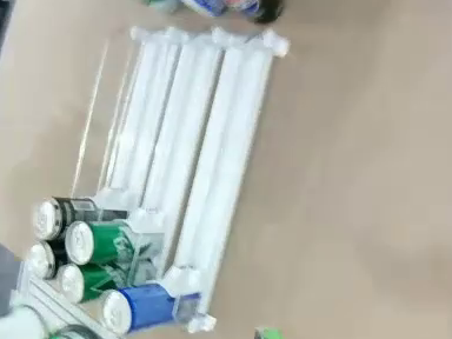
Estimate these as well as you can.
Tell me if the blue can seen at (143, 306) would slide into a 0.1 m opening without touching the sides. Yes
